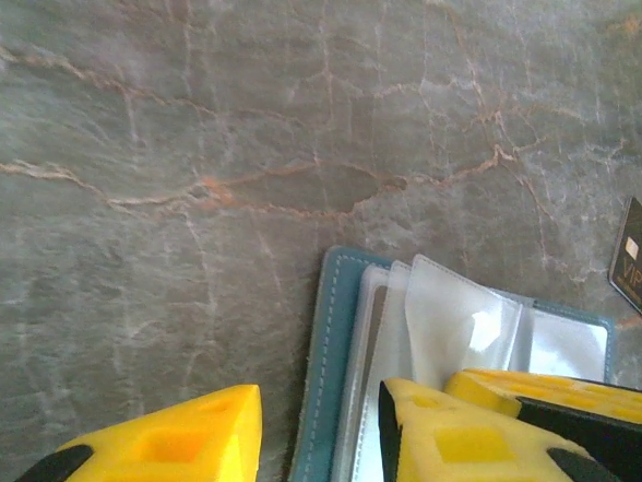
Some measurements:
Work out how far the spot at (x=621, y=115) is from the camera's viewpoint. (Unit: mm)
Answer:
238 millimeters
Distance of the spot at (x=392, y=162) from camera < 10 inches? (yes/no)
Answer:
Yes
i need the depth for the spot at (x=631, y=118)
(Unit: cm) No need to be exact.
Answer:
24 centimeters
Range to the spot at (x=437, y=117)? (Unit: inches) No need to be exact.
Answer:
7 inches
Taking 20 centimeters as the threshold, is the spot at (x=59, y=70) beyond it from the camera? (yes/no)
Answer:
No
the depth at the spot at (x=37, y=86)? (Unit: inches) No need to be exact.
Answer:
4 inches
